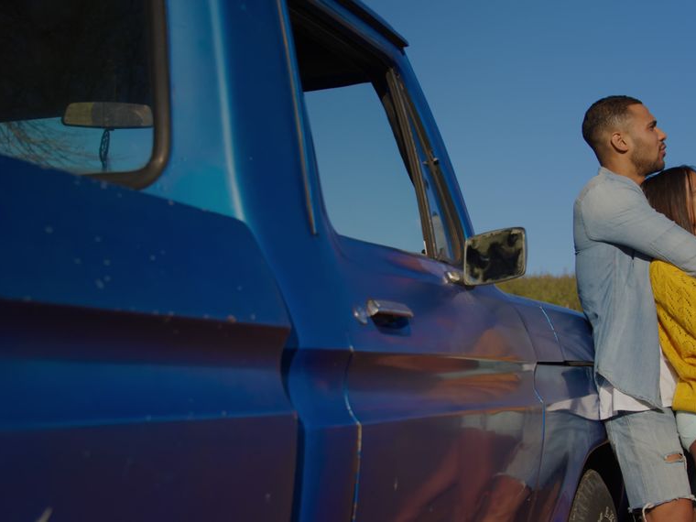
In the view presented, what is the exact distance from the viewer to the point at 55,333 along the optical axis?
3.32ft

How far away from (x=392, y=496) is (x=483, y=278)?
2.49 feet

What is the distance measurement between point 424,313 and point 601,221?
112 cm

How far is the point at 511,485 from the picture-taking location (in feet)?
7.31

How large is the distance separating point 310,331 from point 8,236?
2.01 feet

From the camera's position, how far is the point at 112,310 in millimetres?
1068

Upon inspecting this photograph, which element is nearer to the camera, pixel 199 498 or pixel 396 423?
pixel 199 498

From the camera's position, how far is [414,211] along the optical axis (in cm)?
254

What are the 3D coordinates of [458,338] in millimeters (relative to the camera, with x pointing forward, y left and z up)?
(2042, -263, -184)

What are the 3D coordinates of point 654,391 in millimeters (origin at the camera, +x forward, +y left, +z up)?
(2726, -984, -419)

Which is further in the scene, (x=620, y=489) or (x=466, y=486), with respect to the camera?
(x=620, y=489)

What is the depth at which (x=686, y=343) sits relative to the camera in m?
2.77

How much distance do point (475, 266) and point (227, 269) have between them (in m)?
1.06

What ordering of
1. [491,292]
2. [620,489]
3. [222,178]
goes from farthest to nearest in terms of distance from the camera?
[620,489] → [491,292] → [222,178]

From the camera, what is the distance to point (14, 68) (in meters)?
1.50

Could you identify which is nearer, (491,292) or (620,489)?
(491,292)

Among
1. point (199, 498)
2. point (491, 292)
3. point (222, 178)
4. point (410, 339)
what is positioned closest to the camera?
point (199, 498)

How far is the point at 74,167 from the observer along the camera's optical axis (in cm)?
142

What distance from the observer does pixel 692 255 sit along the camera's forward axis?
2675 millimetres

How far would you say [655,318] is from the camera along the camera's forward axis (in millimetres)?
2783

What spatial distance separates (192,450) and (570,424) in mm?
1837

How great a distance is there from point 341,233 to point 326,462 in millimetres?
611

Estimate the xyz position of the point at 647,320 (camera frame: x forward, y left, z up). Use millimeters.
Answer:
(2754, -970, -195)
